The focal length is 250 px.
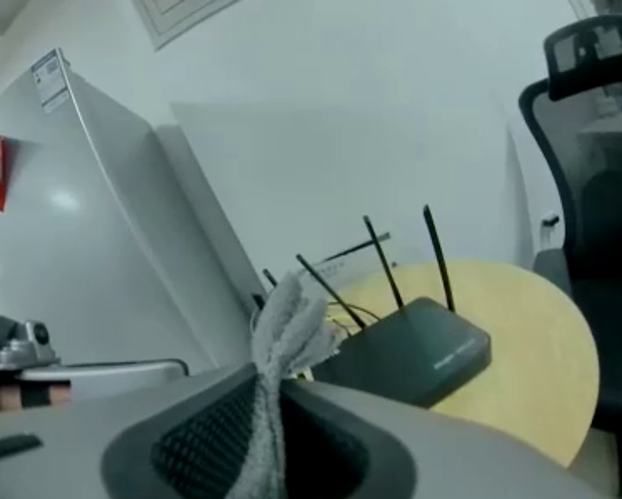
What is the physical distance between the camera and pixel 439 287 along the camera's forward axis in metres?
0.55

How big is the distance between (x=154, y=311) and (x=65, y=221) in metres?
0.24

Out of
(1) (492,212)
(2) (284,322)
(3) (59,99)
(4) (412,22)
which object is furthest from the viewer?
(1) (492,212)

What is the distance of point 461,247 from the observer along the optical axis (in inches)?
30.33

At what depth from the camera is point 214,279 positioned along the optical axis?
765 millimetres

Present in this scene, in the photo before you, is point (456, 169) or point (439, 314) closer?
point (439, 314)

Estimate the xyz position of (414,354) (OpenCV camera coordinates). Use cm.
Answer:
(15.8, 15.6, 36.1)

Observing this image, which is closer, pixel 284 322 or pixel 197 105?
pixel 284 322

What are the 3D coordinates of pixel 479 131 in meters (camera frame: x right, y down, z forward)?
(0.525, -0.349, 0.672)

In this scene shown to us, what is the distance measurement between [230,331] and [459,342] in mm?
572

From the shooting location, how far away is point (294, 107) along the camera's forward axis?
624 mm

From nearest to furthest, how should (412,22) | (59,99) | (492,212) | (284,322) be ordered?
(284,322)
(59,99)
(412,22)
(492,212)

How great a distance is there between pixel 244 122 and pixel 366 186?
15.03 inches

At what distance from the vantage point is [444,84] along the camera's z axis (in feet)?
2.06

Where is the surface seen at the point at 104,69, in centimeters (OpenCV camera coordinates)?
(-84.6, -77.4, 69.3)

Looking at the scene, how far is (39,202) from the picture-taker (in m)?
0.31

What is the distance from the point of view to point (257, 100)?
24.04 inches

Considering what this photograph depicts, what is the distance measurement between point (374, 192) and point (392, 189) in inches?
2.17

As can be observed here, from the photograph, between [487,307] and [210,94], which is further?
[210,94]

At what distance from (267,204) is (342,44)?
0.50 meters

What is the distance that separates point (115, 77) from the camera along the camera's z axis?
71.2 centimetres

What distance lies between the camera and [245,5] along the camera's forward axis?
0.52 m

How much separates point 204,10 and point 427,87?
68.4cm
